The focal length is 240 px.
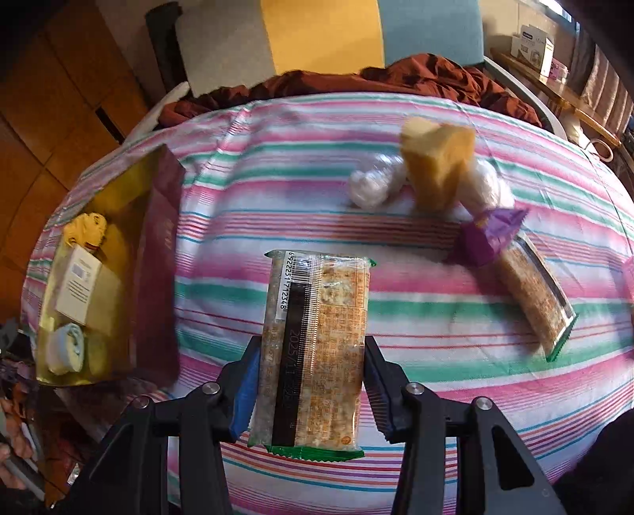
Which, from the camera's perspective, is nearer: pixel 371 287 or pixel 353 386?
pixel 353 386

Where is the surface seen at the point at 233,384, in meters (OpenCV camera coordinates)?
(-0.028, 0.039, 0.079)

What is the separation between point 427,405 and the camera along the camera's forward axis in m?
0.066

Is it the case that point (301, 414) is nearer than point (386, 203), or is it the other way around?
point (301, 414)

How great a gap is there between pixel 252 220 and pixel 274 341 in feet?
0.460

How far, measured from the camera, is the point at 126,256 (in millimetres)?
240

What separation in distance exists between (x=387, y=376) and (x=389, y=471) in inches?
3.72

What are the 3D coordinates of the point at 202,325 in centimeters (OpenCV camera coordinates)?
(-8.7, 4.0, 17.8)

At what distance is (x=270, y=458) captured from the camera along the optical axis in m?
0.130

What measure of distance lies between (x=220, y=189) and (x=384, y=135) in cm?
20.2

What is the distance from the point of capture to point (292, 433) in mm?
92

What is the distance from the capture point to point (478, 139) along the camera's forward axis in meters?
0.227

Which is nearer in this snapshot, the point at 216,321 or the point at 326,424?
the point at 326,424

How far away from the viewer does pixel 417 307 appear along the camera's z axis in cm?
16.1

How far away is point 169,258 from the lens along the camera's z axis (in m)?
0.200

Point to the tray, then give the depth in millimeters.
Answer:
(159, 278), 175 millimeters

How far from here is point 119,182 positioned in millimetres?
254

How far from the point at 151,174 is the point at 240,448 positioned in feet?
1.126
